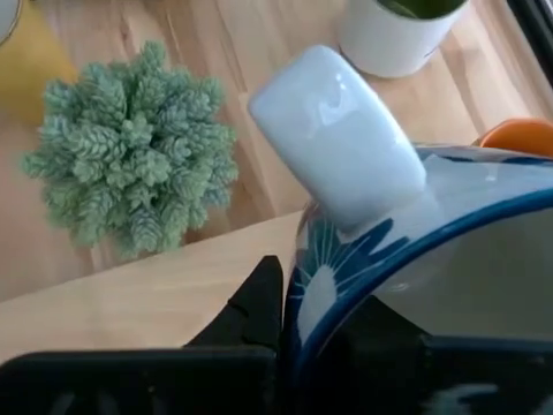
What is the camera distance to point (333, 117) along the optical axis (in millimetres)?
74

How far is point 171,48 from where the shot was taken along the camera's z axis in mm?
380

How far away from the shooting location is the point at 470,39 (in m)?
0.398

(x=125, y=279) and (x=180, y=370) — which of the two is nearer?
(x=180, y=370)

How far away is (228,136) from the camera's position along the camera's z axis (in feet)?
0.844

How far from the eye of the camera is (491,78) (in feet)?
1.282

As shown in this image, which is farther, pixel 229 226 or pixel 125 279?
pixel 229 226

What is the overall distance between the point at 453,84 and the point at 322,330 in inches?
15.38

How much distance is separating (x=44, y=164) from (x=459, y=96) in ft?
1.233

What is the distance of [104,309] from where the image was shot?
0.933 feet

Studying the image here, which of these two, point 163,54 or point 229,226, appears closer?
point 163,54

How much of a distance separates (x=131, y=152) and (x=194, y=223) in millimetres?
65

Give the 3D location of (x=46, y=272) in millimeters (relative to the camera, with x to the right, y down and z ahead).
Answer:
(-211, 60, 328)

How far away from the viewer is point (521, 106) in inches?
15.20

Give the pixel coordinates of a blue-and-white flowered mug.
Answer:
(490, 277)

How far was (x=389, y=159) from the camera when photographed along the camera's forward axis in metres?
0.077

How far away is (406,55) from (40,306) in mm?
380

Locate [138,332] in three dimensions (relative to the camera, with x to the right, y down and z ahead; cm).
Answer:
(-10.7, 9.7, 28.3)
